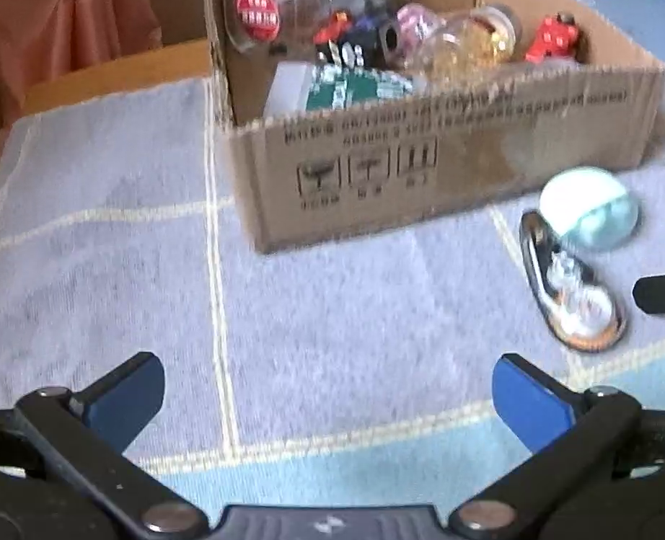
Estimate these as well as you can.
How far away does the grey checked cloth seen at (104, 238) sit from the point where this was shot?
28.2 centimetres
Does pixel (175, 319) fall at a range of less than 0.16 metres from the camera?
No
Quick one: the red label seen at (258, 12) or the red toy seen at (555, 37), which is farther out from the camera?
The red label
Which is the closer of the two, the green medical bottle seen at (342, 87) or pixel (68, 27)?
The green medical bottle seen at (342, 87)
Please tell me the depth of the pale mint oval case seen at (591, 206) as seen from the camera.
25.9 centimetres
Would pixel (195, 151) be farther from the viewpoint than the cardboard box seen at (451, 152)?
Yes
